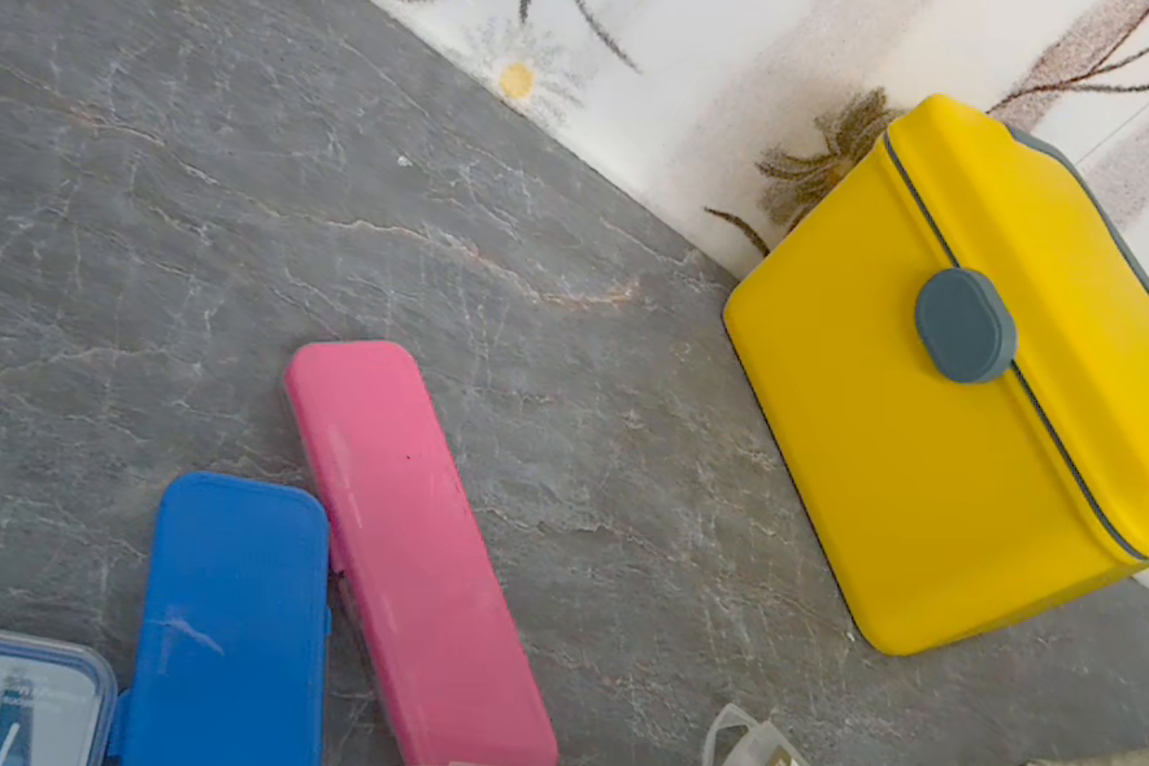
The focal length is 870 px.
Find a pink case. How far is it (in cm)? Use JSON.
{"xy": [464, 705], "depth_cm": 26.8}
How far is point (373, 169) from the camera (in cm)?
38.5
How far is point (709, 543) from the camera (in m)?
0.389
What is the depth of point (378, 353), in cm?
31.2
